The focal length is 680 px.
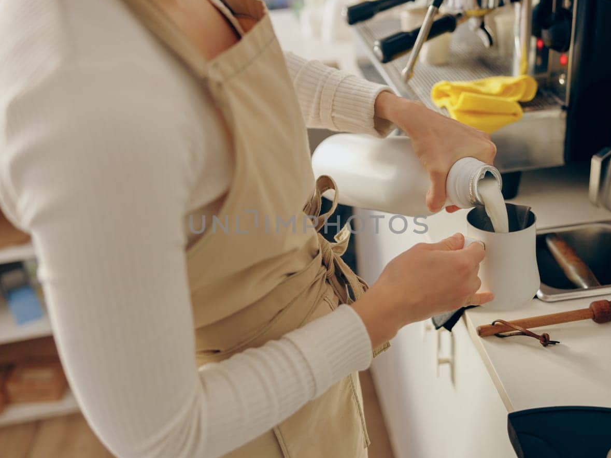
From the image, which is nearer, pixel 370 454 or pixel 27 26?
pixel 27 26

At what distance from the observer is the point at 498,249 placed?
80 cm

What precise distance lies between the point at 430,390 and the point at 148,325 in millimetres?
893

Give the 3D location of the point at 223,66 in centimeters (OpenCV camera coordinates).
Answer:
(-7, -14, 57)

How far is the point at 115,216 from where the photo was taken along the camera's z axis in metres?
0.44

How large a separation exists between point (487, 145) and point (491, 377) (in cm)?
28

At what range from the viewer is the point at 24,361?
2174 millimetres

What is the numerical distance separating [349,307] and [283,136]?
0.57 feet

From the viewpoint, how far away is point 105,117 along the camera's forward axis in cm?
44

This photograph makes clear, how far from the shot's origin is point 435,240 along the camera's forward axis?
1.07 metres

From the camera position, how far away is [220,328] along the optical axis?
2.28ft

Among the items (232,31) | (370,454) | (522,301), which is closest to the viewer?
(232,31)

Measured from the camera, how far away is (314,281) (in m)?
0.76

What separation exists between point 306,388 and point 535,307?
450mm

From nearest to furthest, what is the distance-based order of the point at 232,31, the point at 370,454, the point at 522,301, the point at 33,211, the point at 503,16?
the point at 33,211
the point at 232,31
the point at 522,301
the point at 503,16
the point at 370,454

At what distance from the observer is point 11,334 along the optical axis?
196 centimetres

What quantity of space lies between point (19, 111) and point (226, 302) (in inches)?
11.3

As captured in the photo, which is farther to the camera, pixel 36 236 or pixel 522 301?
pixel 522 301

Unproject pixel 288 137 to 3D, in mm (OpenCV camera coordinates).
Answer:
(-16, -87, 651)

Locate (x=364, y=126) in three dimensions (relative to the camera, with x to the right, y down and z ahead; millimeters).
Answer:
(79, -138, 914)

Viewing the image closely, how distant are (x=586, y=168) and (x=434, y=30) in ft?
1.27

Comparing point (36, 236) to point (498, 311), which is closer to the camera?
point (36, 236)

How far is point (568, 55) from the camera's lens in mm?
1131
